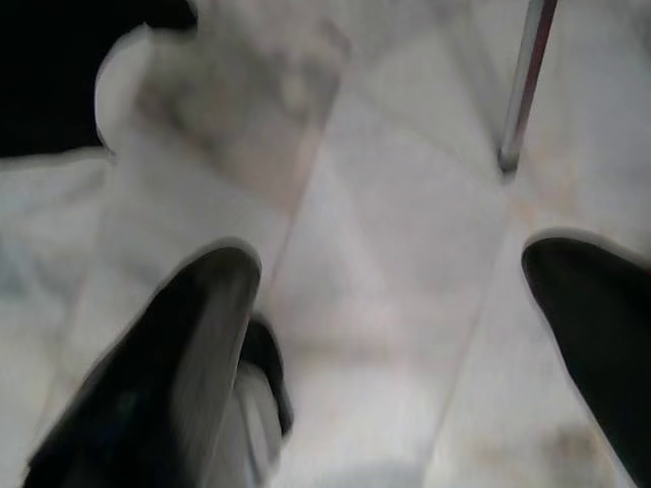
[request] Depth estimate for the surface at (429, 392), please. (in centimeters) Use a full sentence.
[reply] The camera is separated from the surface at (429, 392) by 61.5 centimeters.
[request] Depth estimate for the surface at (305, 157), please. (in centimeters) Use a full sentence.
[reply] In this image, the depth of the surface at (305, 157) is roughly 60.8 centimeters.
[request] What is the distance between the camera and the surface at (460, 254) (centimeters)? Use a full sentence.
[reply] Looking through the camera, the surface at (460, 254) is about 61.0 centimeters away.
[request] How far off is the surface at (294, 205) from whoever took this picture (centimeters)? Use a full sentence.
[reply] The camera is separated from the surface at (294, 205) by 60.9 centimeters.
